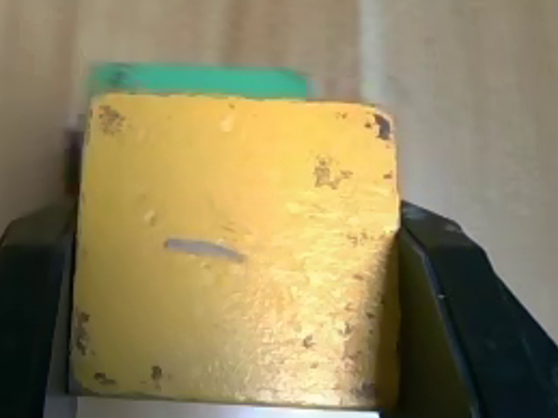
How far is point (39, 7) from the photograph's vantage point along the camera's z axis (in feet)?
0.750

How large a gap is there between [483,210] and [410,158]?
2.4cm

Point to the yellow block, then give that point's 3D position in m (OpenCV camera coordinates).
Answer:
[235, 248], at (-0.006, 0.005, 0.107)

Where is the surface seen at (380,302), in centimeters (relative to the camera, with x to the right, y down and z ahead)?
(1.3, 1.2, 11.1)

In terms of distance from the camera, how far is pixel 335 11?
0.243 metres

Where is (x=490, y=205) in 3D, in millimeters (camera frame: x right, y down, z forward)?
(56, -1, 237)

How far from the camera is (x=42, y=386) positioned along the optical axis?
8.2 cm

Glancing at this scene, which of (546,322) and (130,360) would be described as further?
(546,322)

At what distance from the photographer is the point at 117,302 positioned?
10.4 centimetres

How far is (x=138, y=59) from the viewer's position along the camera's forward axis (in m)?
0.230

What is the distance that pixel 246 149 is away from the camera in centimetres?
11.0

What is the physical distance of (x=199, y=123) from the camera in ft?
0.361

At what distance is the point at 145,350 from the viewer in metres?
0.104

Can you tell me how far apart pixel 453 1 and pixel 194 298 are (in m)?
0.171

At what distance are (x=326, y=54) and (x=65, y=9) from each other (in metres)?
0.074

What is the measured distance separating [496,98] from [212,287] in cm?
16.0
